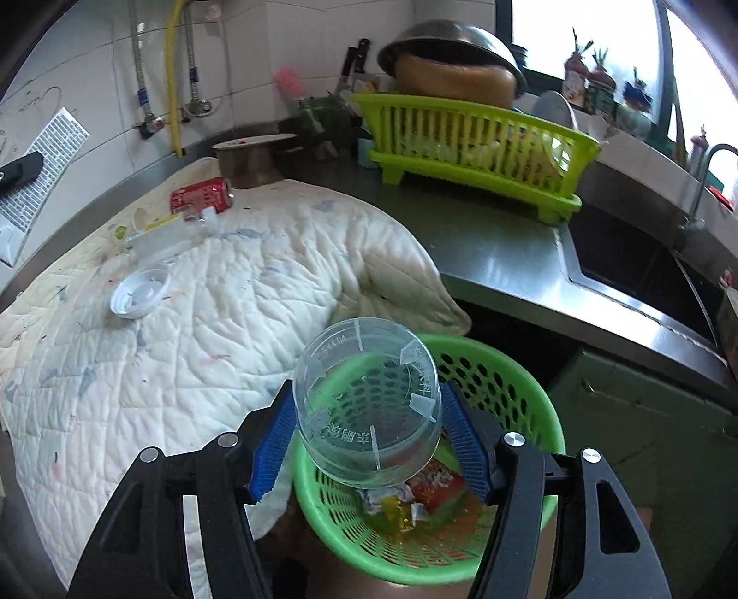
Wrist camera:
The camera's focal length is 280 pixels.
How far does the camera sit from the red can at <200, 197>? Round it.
39 cm
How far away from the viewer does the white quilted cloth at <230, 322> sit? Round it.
25 cm
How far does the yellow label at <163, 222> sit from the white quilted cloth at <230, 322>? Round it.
22 cm
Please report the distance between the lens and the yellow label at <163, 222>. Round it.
31 cm
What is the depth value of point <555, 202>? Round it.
36 cm
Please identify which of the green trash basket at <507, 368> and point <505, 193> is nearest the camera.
the green trash basket at <507, 368>
